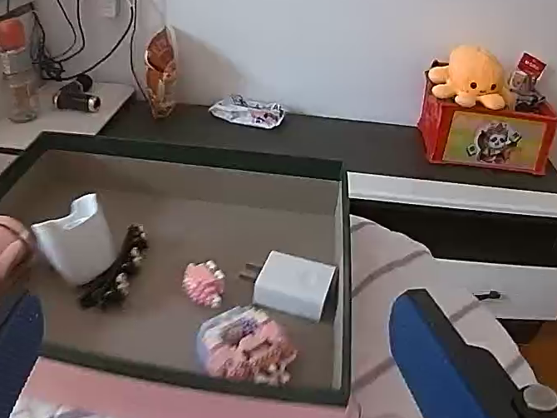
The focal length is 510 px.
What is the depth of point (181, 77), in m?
1.417
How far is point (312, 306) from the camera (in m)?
0.330
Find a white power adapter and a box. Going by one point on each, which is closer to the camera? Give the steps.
White power adapter: pixel (289, 283), depth ≈ 34.2 cm
Box: pixel (128, 362), depth ≈ 24.6 cm
Depths: 24.6 < 34.2
Closer: box
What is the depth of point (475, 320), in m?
0.331
